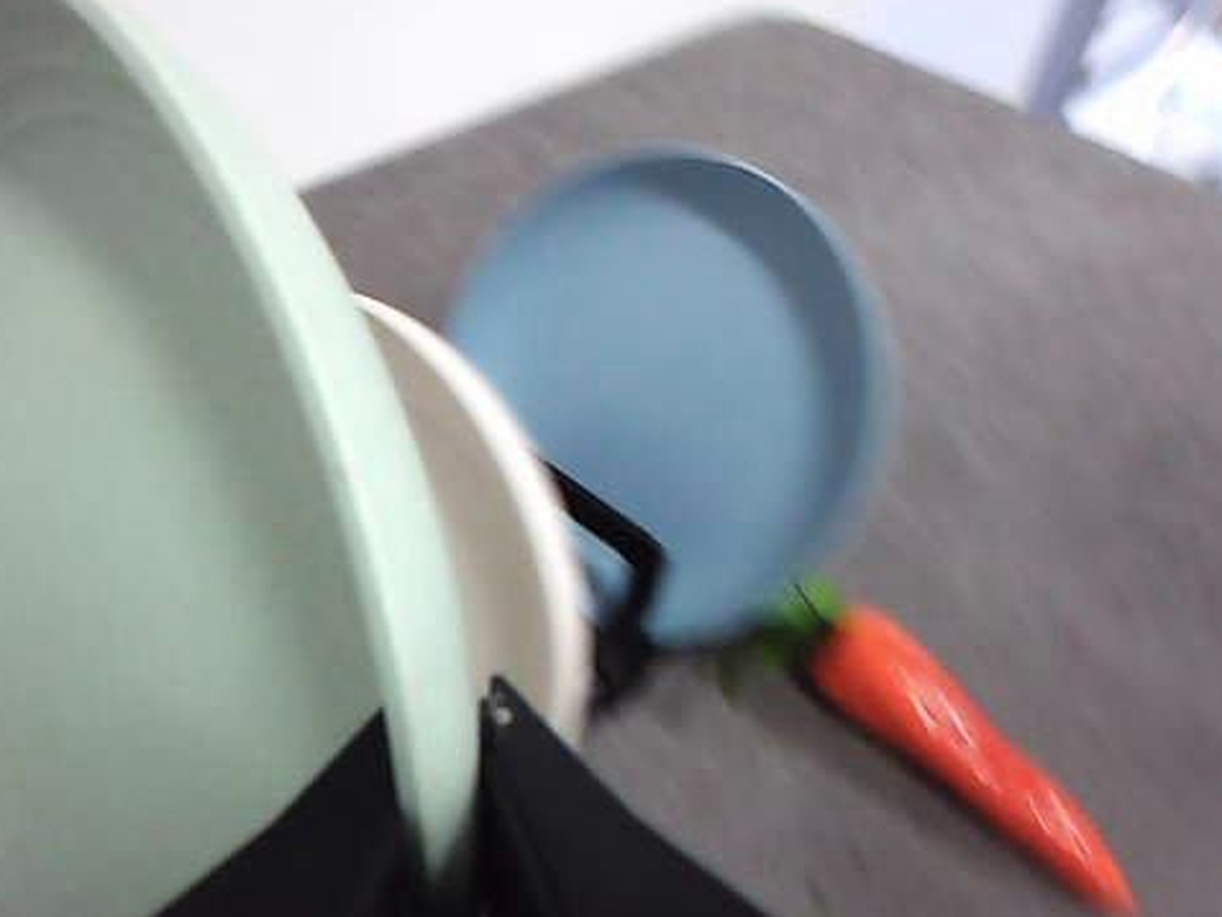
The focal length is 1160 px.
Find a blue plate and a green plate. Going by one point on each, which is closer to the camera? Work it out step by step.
Blue plate: pixel (672, 316), depth ≈ 48.2 cm
Green plate: pixel (103, 559), depth ≈ 18.9 cm
Comparison: 18.9 < 48.2
Closer to the camera: green plate
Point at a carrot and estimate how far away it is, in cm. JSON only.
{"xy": [872, 667], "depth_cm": 46.7}
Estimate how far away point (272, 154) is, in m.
0.754
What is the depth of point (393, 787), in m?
0.102
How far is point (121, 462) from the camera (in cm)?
18.2
